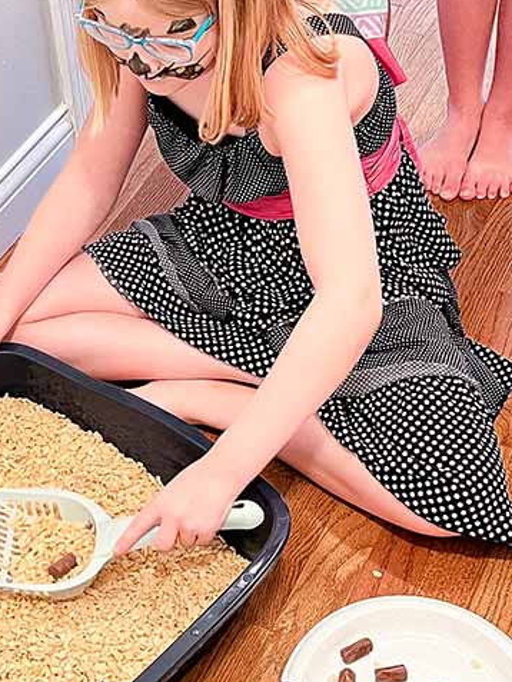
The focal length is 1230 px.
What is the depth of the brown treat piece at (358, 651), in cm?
121.2
